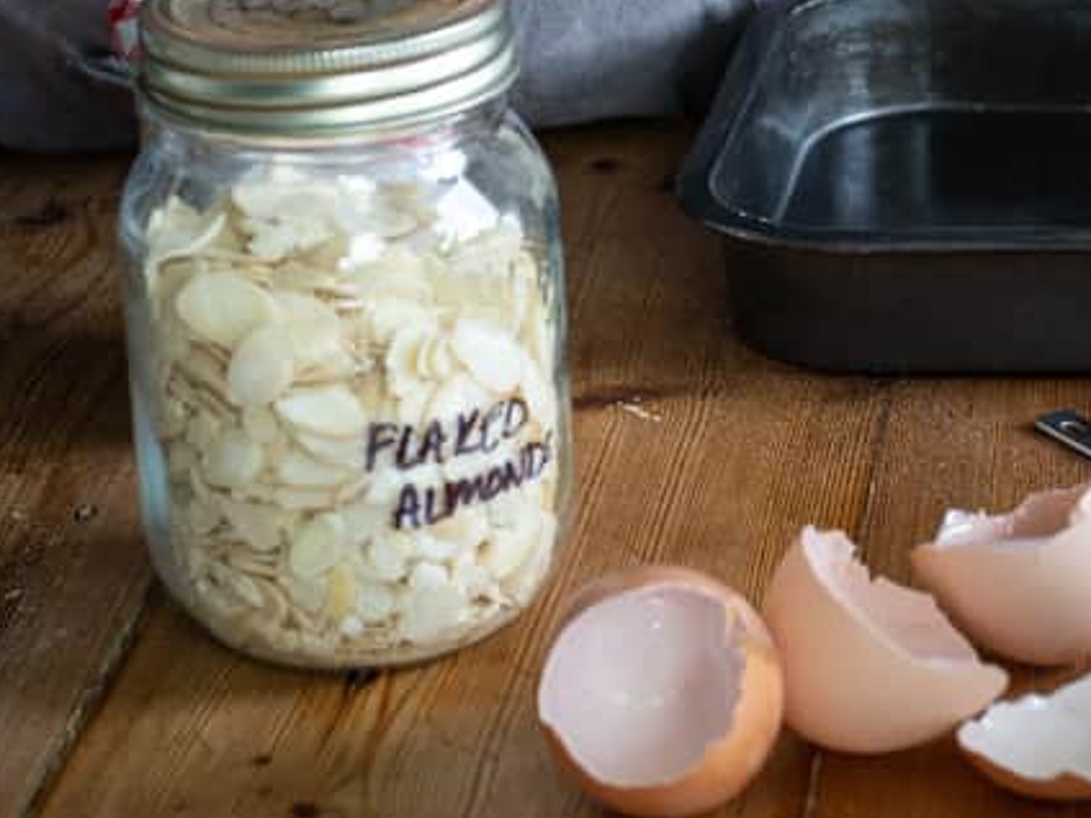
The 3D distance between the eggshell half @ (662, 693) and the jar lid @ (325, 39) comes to 136 millimetres.
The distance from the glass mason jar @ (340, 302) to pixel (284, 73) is 45 millimetres.
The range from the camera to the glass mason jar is 752 millimetres.
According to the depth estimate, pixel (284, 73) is 743 millimetres from the camera.
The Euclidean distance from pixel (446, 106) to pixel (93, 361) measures 184 millimetres.
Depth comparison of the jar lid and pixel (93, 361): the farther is pixel (93, 361).
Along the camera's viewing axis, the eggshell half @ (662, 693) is 743 millimetres out.
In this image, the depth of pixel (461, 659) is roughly 784 millimetres.
